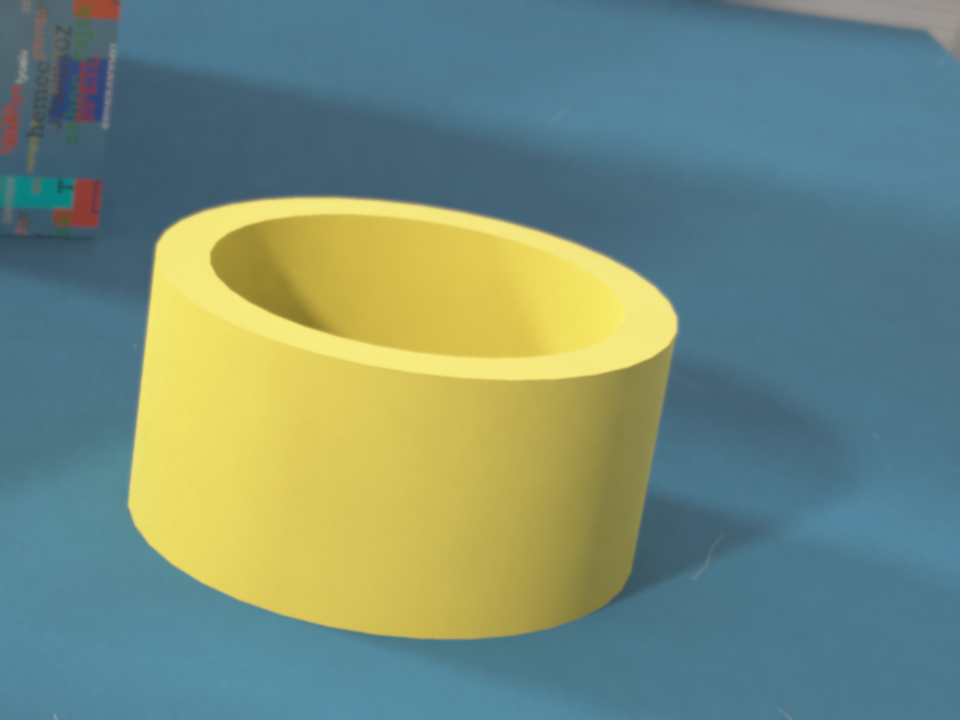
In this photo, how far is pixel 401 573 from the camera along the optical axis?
0.416m

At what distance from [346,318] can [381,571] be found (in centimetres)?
8.6

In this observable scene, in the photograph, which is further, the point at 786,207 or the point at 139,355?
the point at 786,207

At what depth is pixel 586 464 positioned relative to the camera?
42.2cm

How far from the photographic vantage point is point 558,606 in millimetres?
431

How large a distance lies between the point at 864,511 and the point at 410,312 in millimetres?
102

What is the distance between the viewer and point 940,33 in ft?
3.294

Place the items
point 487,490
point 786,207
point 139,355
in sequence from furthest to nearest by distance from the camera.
point 786,207, point 139,355, point 487,490

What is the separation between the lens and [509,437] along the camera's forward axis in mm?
411

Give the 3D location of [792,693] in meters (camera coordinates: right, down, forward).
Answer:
(0.054, 0.057, 0.422)

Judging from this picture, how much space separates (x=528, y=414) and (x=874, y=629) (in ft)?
0.283

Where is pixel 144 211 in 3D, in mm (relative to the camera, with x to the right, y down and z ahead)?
(-84, -37, 620)

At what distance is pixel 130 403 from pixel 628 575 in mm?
112

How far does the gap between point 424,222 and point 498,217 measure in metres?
0.180

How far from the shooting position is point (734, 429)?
538 mm

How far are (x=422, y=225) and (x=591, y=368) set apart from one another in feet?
0.255

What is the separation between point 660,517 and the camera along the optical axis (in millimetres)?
486

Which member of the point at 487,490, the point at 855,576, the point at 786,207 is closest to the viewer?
the point at 487,490

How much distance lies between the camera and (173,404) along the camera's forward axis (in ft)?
1.402

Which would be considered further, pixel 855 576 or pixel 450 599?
pixel 855 576

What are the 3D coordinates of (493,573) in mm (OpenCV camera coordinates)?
(2, 36, 420)

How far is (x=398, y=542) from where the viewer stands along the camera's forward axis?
0.413 meters

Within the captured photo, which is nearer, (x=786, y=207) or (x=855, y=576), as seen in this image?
(x=855, y=576)
